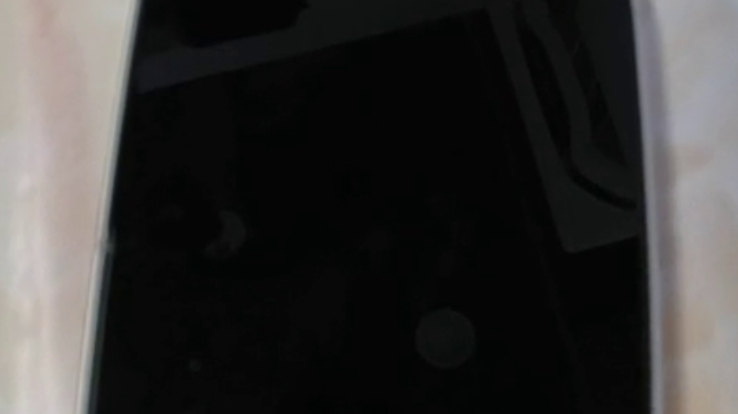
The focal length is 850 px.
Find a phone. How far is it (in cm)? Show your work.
Location: (372, 386)
Edges: (101, 266), (654, 266)
Apparent size = 654 − 101 = 553 px
True size ≈ 7.2 cm
Depth = focal length × true size ÷ apparent size = 850 × 7.2 ÷ 553 = 11.1 cm
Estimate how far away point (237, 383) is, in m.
0.101
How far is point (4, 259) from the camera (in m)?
0.113
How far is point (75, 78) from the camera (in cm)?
12.1
